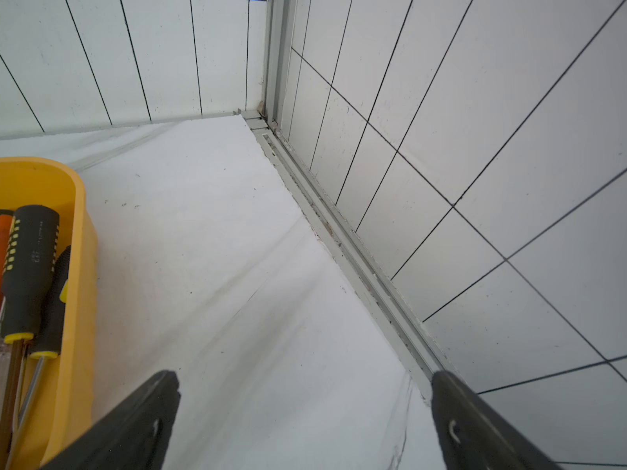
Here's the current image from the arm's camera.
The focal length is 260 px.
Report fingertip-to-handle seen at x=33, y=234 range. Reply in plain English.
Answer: 0.231 m from the fingertips.
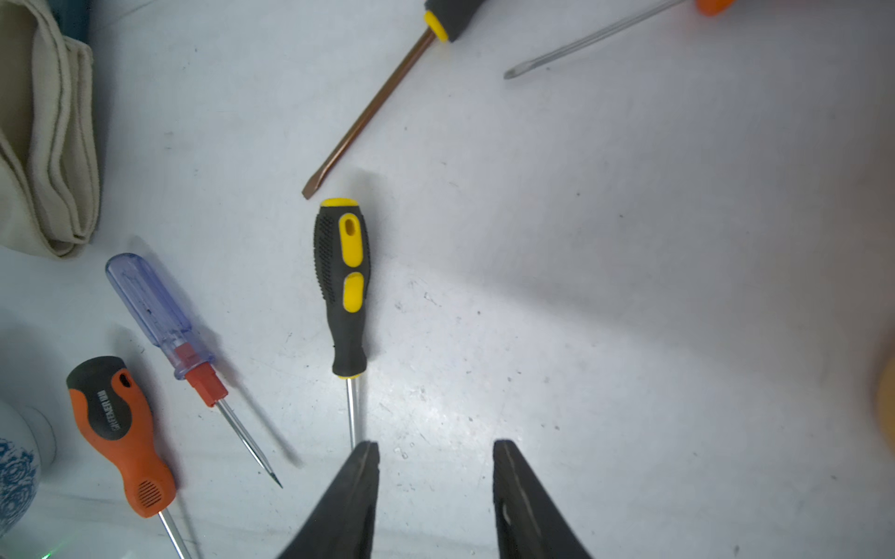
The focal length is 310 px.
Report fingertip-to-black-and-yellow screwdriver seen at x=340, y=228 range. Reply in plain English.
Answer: 0.098 m from the fingertips.
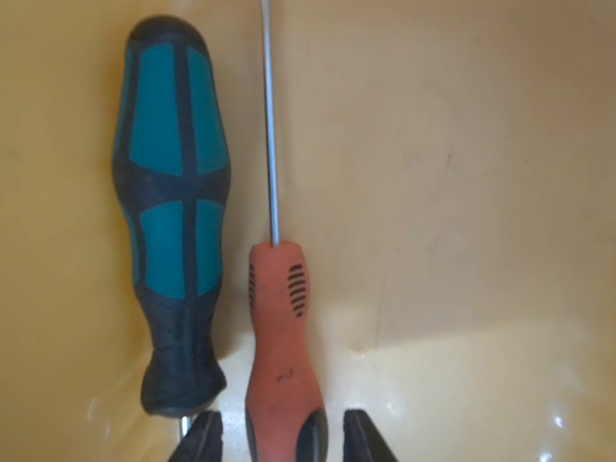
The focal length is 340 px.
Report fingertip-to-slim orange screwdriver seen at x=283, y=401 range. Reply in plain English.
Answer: 0.012 m from the fingertips.
